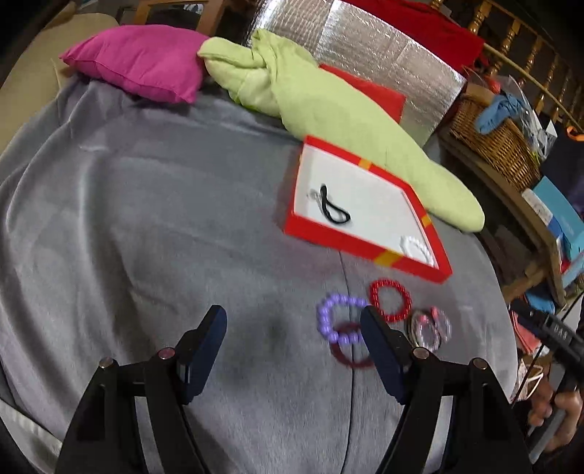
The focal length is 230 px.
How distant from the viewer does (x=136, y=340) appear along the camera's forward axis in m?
0.120

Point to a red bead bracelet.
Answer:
(390, 300)

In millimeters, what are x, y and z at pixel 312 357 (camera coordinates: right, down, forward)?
(17, 88, 168)

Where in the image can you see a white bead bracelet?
[417, 243]

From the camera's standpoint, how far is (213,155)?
307 mm

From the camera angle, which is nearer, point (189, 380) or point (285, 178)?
point (189, 380)

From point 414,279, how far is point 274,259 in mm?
204

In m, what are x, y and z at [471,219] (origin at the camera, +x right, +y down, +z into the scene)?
(0.520, -0.091, 0.488)

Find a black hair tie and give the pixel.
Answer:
(334, 208)

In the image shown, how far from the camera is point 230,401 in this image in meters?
0.127

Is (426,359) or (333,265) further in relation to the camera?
(333,265)

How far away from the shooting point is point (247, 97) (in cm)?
37.5

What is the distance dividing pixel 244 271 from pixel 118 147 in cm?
29.1

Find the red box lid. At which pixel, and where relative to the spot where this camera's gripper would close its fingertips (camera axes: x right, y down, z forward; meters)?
[328, 237], offset (0.042, -0.050, 0.122)

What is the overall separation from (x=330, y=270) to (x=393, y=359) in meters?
0.169

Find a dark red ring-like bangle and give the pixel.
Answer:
(350, 358)

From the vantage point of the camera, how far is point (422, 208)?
1.303 ft

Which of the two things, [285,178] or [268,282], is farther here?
[285,178]

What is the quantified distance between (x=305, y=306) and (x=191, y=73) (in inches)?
19.11

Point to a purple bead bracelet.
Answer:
(334, 321)

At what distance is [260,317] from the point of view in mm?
175

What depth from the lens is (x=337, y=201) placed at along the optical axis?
329 mm

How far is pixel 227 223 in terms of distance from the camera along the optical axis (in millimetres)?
227
